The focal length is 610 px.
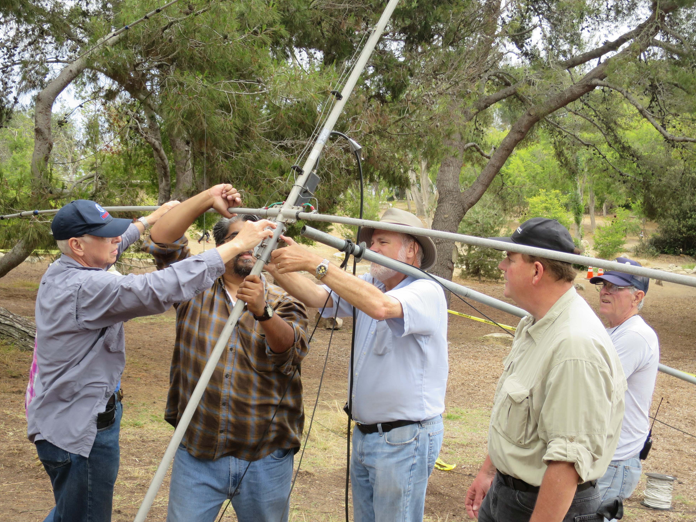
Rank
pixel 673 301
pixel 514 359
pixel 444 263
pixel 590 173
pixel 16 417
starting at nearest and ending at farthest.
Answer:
pixel 514 359 → pixel 16 417 → pixel 444 263 → pixel 673 301 → pixel 590 173

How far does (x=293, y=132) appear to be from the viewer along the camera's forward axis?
288 inches

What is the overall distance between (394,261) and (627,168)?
1427cm

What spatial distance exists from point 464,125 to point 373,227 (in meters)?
9.28

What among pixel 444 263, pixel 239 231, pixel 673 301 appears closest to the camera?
pixel 239 231

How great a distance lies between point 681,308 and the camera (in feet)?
64.6

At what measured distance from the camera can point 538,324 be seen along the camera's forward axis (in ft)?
7.14

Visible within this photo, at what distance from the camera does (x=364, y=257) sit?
248cm

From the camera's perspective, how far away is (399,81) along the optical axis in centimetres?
1076

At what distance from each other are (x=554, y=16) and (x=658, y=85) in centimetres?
268

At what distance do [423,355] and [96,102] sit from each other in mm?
5850

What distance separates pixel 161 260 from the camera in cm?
293

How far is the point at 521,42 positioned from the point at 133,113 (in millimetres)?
9448

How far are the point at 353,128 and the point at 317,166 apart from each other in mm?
5794

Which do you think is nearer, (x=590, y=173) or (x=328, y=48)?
(x=328, y=48)

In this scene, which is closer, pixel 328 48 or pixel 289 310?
pixel 289 310

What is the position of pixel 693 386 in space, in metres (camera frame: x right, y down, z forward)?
(5.79, 2.10, 10.25)

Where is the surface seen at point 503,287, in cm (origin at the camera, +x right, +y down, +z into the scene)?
(568, 96, 2244)

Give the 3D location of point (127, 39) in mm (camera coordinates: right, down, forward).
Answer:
(-2125, -2130, 5903)

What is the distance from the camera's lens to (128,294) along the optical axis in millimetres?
2371

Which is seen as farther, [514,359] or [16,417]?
[16,417]

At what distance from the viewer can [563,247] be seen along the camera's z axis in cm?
222

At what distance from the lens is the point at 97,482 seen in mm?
2630
